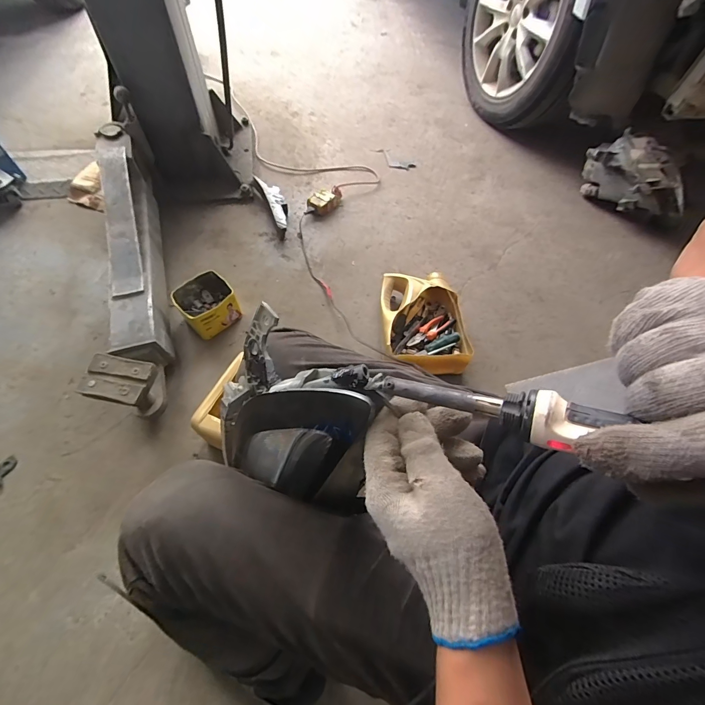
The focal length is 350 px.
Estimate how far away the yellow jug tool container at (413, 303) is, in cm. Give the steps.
Opposite edges: (432, 272), (433, 374)
Real size ≈ 26.8 cm
Size in pixels = √((433 − 432)² + (374 − 272)²) = 102 px
Depth = focal length × real size ÷ size in pixels = 350 × 26.8 ÷ 102 = 92.0 cm
